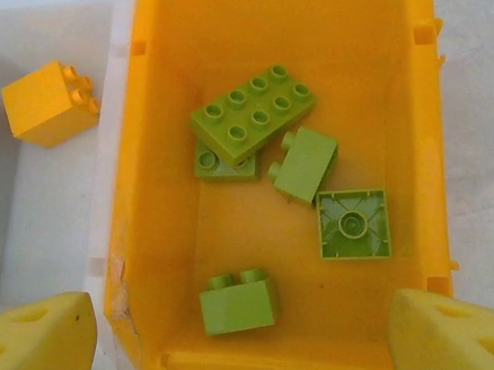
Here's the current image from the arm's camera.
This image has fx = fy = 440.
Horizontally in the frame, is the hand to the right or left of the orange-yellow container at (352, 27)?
left
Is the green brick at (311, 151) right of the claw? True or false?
true
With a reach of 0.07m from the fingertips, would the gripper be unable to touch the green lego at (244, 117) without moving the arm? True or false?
true
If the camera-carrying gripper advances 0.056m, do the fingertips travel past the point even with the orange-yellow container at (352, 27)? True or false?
false
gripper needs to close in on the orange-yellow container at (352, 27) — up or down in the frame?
up
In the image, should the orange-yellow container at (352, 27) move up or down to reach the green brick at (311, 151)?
down
